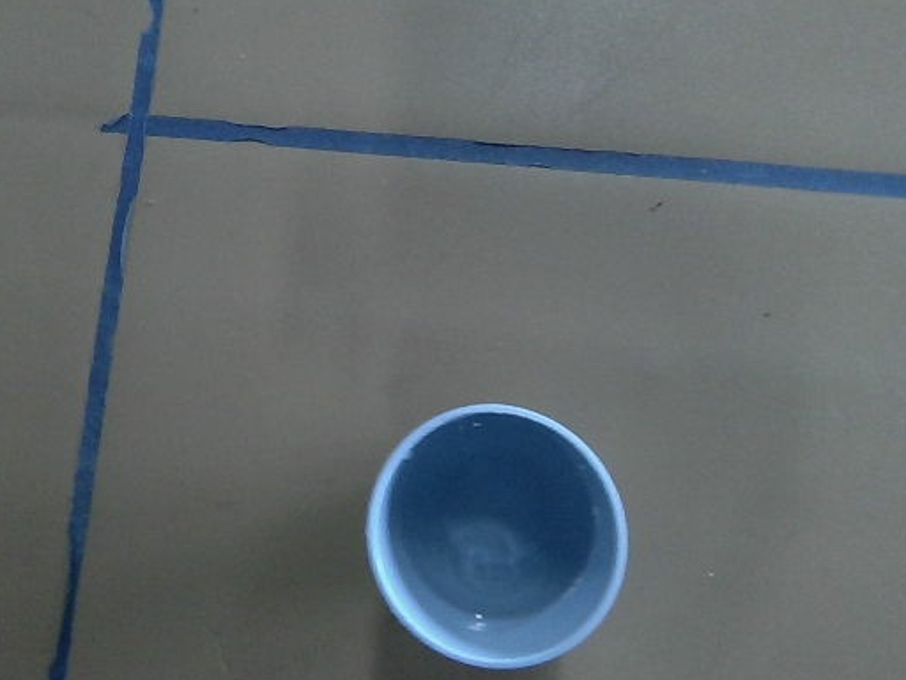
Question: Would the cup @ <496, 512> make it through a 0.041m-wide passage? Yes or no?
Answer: No

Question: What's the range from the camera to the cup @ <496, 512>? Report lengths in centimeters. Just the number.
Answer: 33.8

